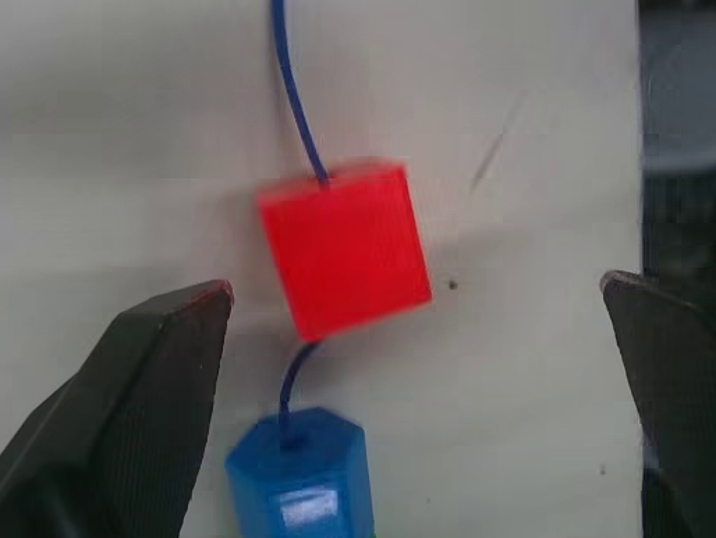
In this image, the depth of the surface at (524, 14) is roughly 11.6 cm.
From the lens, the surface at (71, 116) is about 10.6 cm away.
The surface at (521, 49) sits 11.9 cm from the camera.
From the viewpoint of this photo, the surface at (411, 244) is 10.7 cm away.
